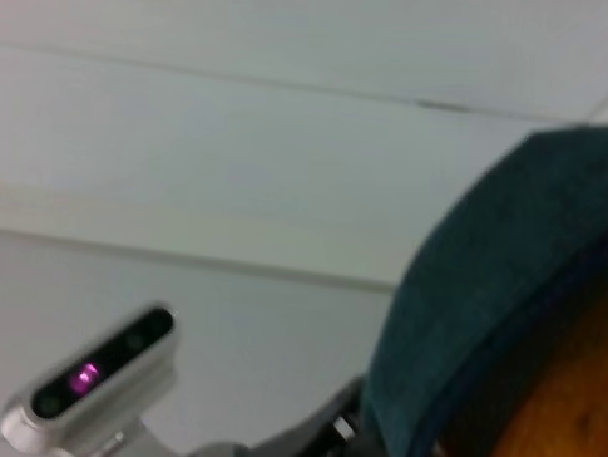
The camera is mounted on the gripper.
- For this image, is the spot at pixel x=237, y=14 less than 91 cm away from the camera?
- yes
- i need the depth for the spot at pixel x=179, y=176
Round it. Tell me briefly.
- About 83 cm.
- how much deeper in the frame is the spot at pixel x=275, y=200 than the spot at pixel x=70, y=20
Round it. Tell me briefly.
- Approximately 29 cm.
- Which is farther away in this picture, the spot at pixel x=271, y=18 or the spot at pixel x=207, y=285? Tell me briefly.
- It's the spot at pixel x=207, y=285.
